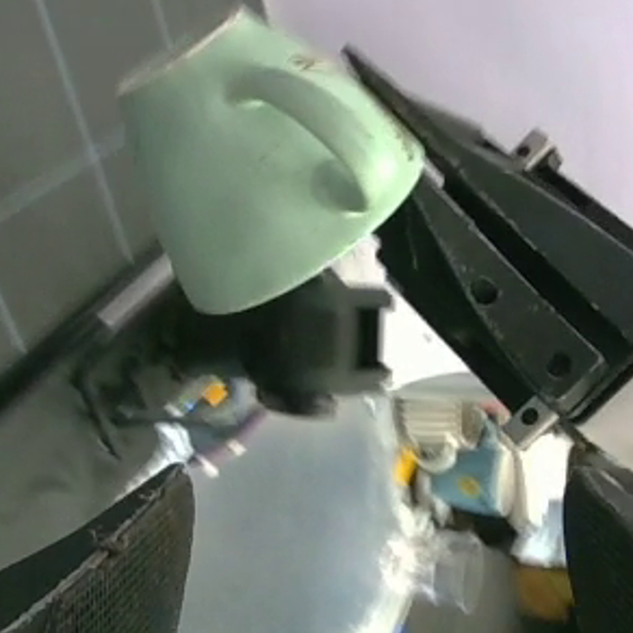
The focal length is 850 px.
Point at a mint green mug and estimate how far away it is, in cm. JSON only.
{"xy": [274, 163], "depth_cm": 21.7}
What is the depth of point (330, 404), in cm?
52.0
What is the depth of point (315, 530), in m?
0.797
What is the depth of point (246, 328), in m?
0.526
